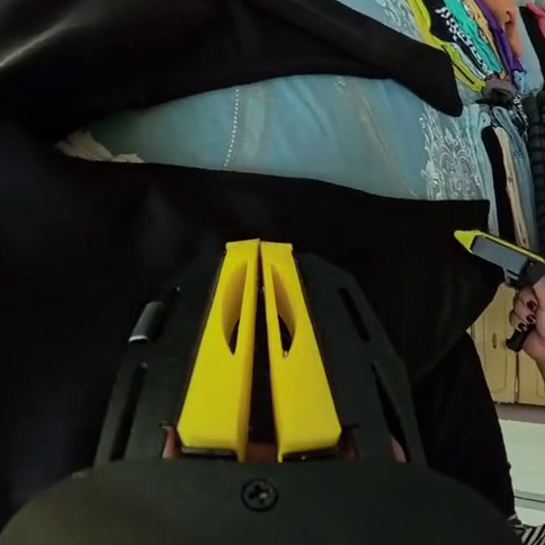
Between point (430, 29) and point (340, 146), which is nearer the lens?
point (340, 146)
By how much does the camera's distance to point (303, 11) exceed its distance to point (90, 318) in cm? Leave out the unit.
14.6
Estimate depth: point (302, 175). [cm] Leave out the unit.
30.6
What's the depth of point (255, 34) in this frame in cm? Leave out the unit.
27.6
What distance is there between point (303, 11) and point (430, 29) in cm? Leave out the unit.
55.4
What's the distance to point (203, 240) from the camera position in cm? Leave out the unit.
21.4
